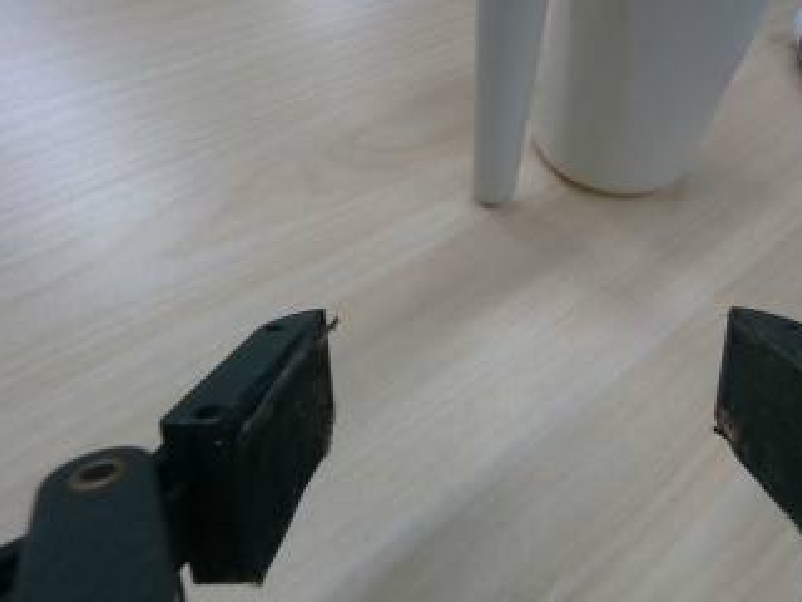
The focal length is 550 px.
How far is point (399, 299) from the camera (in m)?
0.187
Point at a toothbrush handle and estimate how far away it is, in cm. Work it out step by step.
Position in the image: (505, 104)
Opposite edges: (473, 101), (528, 103)
Span in pixels = sqrt((528 - 473)^2 + (103 - 101)^2) = 55 px
Real span: about 1.9 cm
Depth = focal length * real span / span in pixels = 550 * 1.9 / 55 = 19.0 cm
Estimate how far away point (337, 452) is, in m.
0.152
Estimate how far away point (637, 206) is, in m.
0.229
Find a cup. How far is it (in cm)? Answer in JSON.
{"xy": [647, 86], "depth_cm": 18.8}
